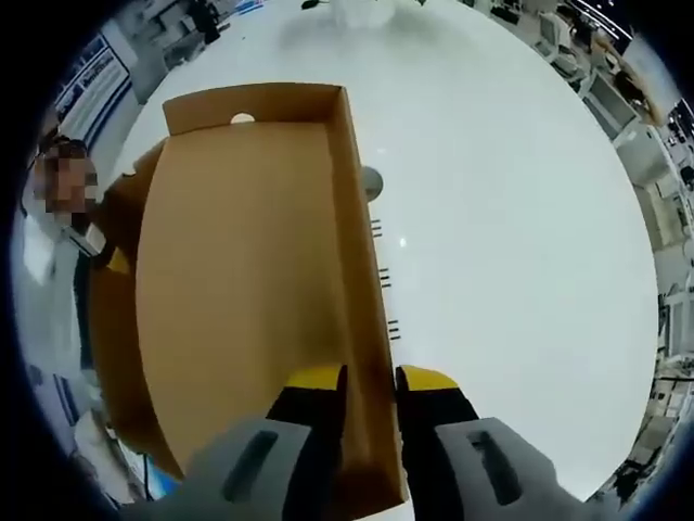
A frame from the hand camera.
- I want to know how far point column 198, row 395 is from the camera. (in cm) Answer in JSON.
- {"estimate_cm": 10.0}
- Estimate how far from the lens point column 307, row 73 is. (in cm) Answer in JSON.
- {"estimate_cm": 24.6}
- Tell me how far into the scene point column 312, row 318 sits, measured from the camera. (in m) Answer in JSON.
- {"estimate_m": 0.134}
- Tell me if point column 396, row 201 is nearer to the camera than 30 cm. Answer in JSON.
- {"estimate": true}
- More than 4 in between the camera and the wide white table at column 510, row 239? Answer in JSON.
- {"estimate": true}
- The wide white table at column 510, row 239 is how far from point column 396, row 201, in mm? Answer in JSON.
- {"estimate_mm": 115}
